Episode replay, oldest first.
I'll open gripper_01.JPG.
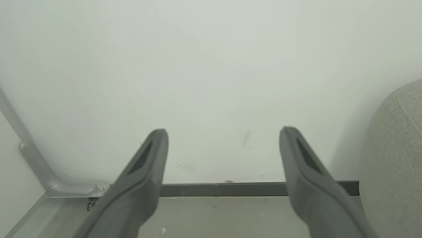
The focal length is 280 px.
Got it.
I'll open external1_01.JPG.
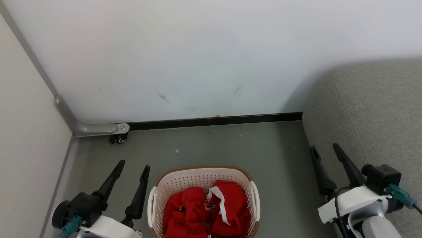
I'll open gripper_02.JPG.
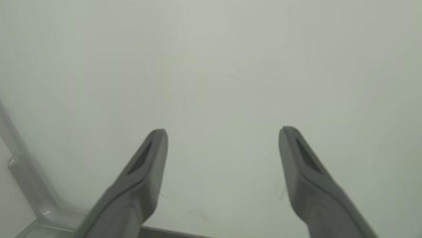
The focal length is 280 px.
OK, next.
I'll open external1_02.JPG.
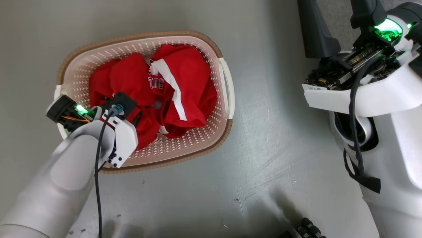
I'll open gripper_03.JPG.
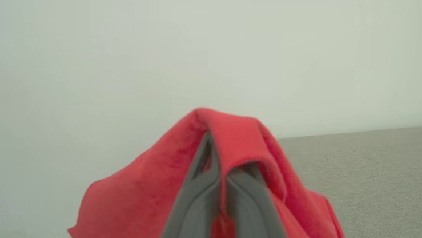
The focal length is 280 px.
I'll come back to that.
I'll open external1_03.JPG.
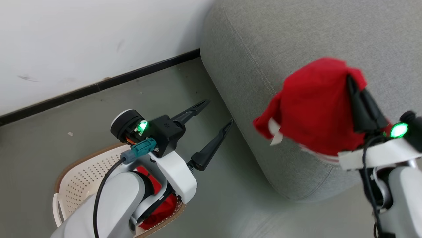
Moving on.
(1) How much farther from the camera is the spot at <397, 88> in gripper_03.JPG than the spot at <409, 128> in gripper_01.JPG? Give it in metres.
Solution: 0.268 metres.
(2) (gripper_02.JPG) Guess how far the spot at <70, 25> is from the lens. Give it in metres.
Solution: About 0.451 metres.
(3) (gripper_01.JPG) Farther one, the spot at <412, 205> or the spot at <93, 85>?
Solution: The spot at <93, 85>.
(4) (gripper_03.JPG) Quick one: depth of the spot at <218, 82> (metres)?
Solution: About 0.577 metres.
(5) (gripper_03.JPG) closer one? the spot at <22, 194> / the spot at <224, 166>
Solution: The spot at <224, 166>.
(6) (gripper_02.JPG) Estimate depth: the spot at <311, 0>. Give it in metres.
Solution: About 0.307 metres.
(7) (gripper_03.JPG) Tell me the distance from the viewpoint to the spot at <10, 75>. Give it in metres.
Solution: About 0.518 metres.
